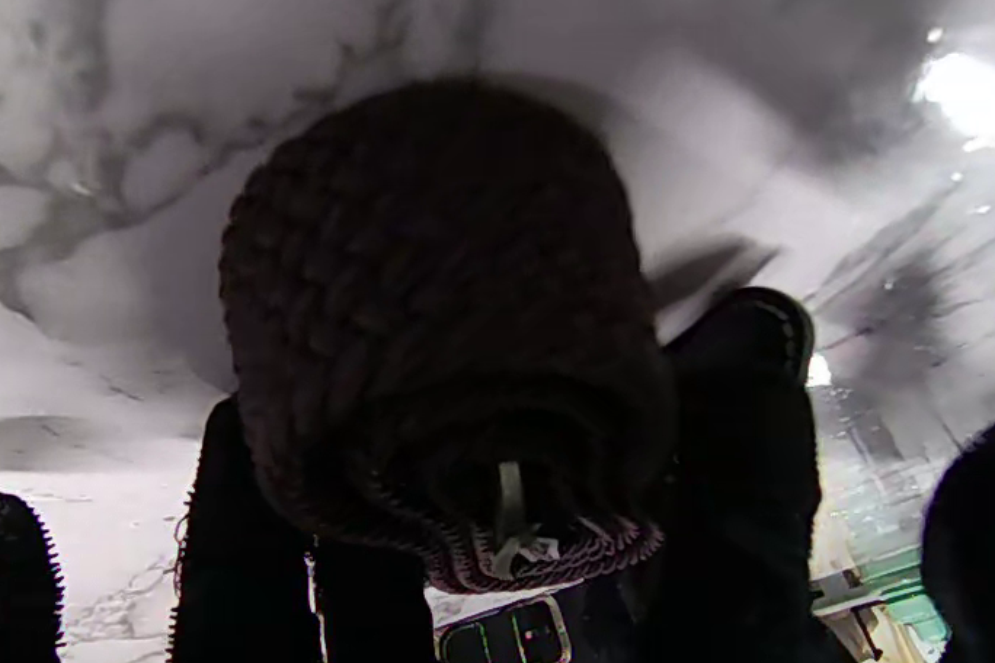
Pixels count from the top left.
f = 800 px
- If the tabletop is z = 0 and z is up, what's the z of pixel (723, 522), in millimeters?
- 48 mm.
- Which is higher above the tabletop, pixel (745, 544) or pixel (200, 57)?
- Pixel (745, 544).
